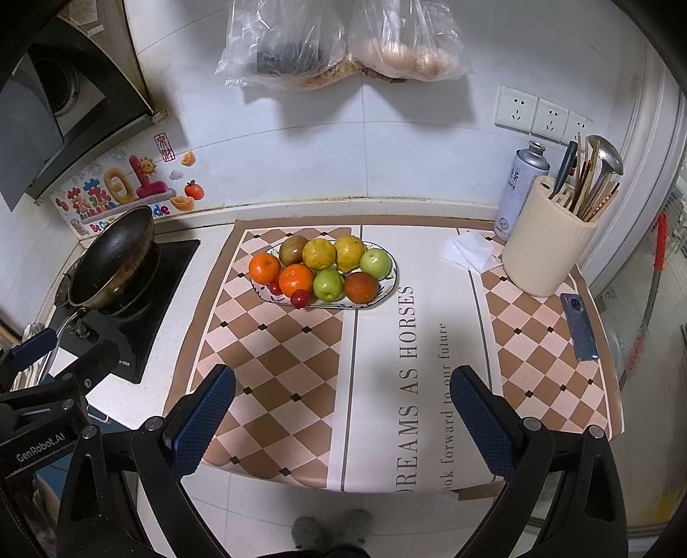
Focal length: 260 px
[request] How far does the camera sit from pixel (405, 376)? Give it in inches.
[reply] It's about 15.4 in away.
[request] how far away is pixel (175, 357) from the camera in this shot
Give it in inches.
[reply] Around 17.4 in.
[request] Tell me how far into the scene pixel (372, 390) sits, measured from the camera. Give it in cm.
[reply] The depth is 38.3 cm.
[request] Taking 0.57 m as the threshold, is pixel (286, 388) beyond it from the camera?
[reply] no
